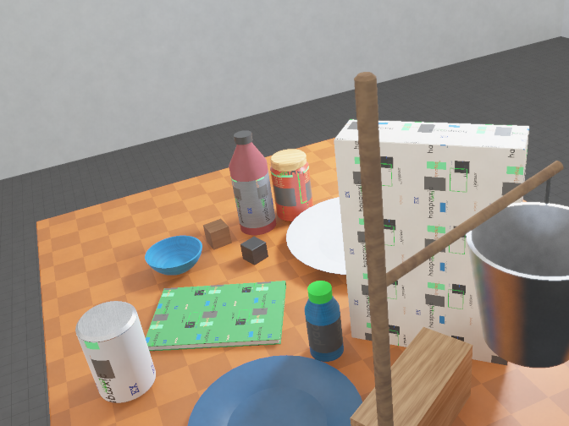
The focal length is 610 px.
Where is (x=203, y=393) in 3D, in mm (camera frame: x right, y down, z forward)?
(-98, 220, 737)

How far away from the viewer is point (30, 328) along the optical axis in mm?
2380

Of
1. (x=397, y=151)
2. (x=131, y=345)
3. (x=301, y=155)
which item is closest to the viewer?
(x=397, y=151)

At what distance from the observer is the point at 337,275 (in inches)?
36.71

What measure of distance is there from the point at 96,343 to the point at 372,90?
0.521 meters

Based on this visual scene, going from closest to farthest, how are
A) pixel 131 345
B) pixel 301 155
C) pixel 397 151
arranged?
pixel 397 151, pixel 131 345, pixel 301 155

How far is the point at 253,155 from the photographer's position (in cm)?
100.5

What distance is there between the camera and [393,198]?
2.213 ft

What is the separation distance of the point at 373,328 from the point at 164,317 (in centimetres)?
54.8

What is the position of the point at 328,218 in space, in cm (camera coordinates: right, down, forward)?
(7.7, 1.0, 106.4)

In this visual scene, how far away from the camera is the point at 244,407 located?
723 mm

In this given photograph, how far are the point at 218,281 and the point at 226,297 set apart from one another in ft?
0.203

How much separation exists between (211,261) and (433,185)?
47.3cm

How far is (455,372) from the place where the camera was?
0.638 meters

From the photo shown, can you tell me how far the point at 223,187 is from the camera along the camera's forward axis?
1242 mm

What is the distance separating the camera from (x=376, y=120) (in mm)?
320

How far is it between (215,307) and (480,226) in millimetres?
545

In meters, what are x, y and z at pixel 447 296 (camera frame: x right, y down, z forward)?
(0.193, 0.098, 0.714)

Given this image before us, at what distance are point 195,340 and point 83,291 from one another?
258mm

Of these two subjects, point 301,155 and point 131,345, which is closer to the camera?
point 131,345

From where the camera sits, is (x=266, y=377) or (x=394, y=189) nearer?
(x=394, y=189)

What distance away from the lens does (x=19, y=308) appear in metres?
2.502
